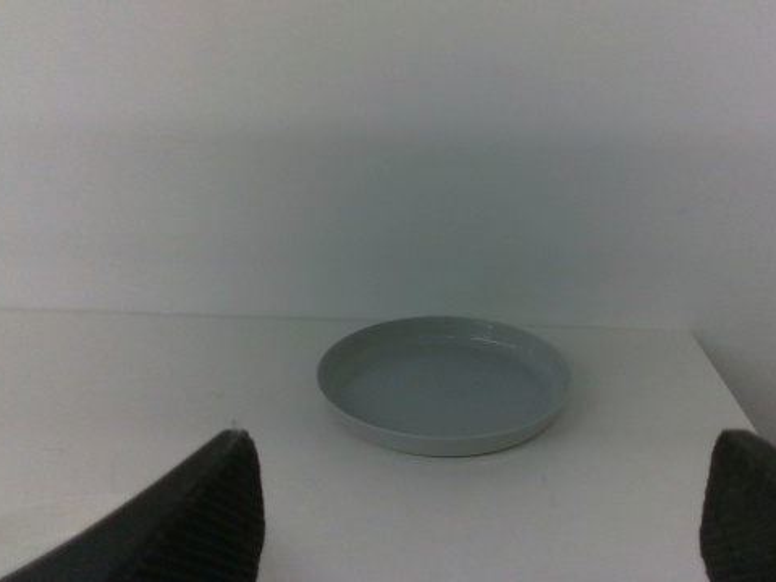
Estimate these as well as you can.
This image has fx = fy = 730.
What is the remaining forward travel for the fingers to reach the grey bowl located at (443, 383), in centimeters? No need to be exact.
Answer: 40
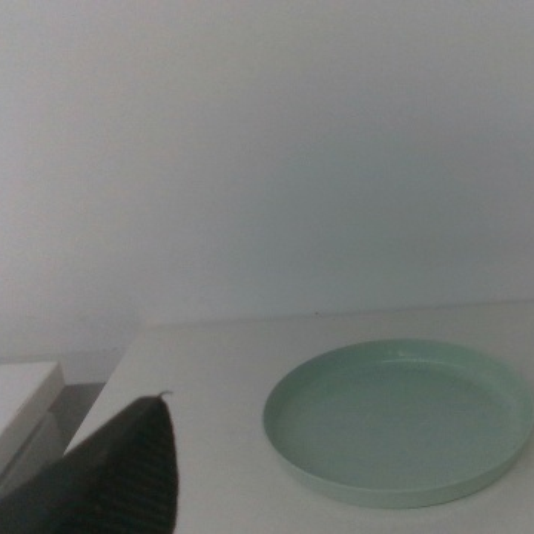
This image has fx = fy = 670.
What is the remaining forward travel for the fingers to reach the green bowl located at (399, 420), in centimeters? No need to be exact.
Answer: 30
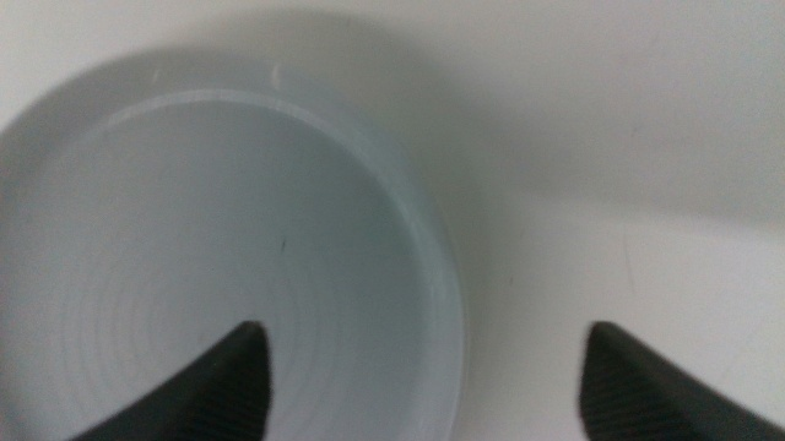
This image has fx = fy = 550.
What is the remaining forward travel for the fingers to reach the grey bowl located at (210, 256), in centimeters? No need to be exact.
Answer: 7
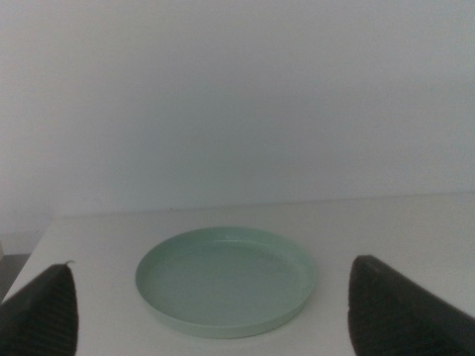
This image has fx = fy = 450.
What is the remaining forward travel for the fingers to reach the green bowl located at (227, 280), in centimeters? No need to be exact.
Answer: 30
